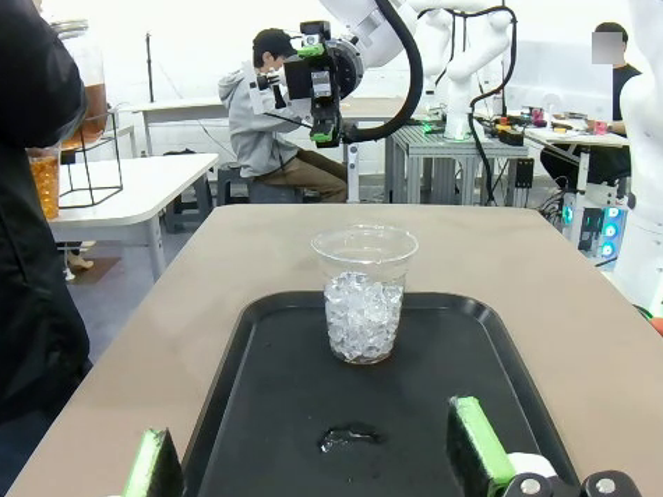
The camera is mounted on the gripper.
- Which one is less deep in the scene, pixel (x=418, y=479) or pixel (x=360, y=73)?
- Pixel (x=418, y=479), by the look of it.
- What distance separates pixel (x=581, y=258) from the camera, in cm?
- Maybe 68.4 cm.
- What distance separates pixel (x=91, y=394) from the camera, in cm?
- It's roughly 40.0 cm from the lens.
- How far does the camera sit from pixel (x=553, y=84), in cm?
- I'd say 231.1 cm.
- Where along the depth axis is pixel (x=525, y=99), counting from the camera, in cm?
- Somewhere near 249.7 cm.
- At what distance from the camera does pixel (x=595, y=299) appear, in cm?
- 56.4 cm.
